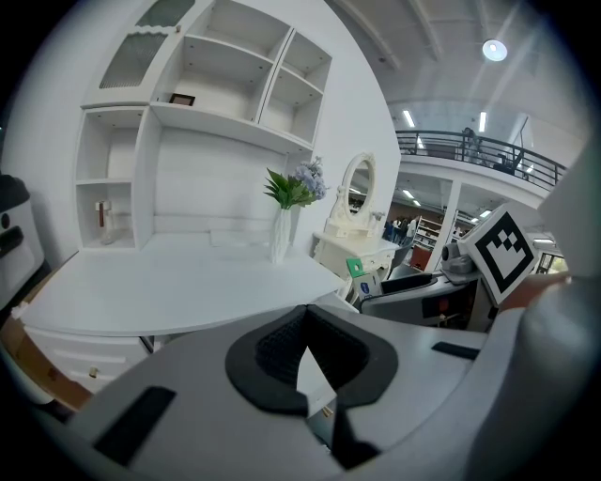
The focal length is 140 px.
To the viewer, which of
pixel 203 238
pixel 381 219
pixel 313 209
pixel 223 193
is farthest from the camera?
pixel 381 219

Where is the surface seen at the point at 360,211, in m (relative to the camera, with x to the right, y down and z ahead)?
(0.649, -0.309, 1.516)

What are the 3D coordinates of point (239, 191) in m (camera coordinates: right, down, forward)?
(-0.340, -0.262, 0.712)

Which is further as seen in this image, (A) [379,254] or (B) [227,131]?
(A) [379,254]

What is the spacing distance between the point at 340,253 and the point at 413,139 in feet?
15.888

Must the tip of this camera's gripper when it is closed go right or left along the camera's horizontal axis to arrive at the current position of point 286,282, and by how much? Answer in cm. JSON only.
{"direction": "left", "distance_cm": 5.8}

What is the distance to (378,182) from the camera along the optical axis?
1.583 metres

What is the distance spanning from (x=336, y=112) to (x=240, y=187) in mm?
940

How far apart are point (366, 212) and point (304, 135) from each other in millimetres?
1212

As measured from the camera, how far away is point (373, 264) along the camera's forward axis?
1112 mm

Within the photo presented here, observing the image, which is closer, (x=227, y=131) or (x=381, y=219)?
(x=227, y=131)

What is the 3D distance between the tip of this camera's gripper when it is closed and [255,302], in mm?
270

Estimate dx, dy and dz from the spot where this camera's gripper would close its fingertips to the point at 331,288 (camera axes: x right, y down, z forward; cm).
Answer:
(8.9, 11.6, 35.4)

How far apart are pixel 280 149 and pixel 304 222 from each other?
1.787 ft

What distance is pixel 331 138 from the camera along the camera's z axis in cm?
94.5

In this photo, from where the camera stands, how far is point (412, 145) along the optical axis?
10.390ft

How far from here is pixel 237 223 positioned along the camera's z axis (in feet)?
2.470

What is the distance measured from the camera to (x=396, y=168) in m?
1.827

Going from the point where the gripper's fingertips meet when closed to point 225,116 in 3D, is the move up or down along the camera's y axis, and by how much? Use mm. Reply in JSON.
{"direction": "up", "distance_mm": 483}

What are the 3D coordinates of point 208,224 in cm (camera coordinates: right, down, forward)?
(-49.3, -7.5, 65.9)

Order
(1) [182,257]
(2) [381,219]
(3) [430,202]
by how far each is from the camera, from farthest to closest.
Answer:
(3) [430,202] → (2) [381,219] → (1) [182,257]

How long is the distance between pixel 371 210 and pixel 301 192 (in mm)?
1497

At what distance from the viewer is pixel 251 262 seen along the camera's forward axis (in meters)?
0.501

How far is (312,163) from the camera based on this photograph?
0.442 meters

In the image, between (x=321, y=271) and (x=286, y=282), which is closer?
(x=286, y=282)

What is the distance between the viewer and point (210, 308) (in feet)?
0.869

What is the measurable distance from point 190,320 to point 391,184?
244.3 cm
